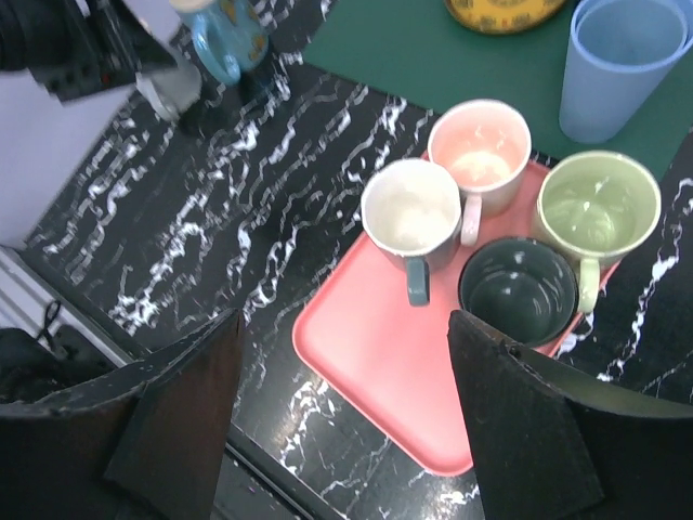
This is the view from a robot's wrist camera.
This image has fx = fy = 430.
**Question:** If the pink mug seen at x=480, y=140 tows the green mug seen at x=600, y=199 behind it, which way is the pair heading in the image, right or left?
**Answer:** left

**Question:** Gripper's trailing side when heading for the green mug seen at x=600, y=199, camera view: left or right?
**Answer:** left

